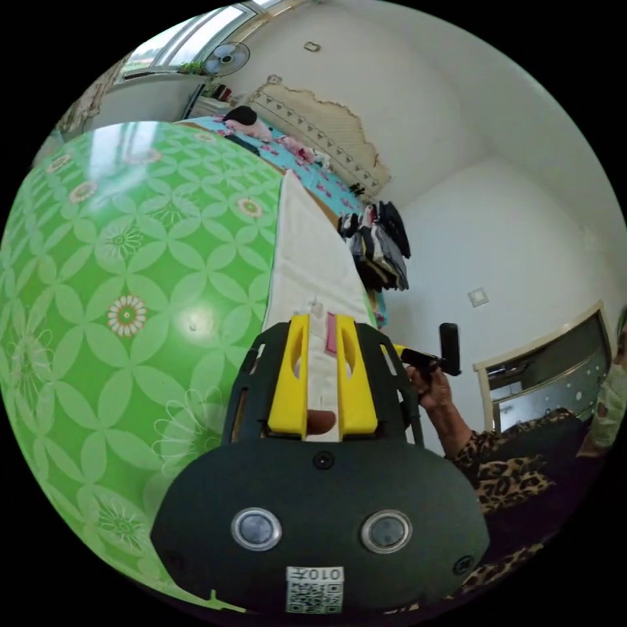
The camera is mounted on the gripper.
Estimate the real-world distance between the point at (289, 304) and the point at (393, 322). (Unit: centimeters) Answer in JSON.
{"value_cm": 188.6}
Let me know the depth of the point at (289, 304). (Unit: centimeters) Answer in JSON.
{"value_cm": 29.1}
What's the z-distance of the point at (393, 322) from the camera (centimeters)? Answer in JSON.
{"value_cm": 194.3}
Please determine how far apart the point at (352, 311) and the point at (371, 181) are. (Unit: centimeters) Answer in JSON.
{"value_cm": 250.5}
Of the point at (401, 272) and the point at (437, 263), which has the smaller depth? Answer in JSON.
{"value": "point at (401, 272)"}
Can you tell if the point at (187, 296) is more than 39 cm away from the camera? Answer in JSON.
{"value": false}
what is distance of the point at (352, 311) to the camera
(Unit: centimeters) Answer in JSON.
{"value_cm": 41.1}
